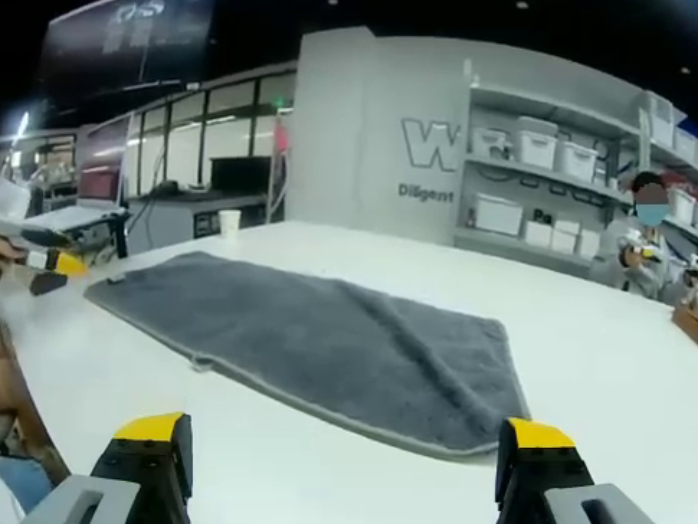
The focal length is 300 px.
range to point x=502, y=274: 851 mm
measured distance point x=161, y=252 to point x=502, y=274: 990 mm
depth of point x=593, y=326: 517 mm
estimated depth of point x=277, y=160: 2789 mm
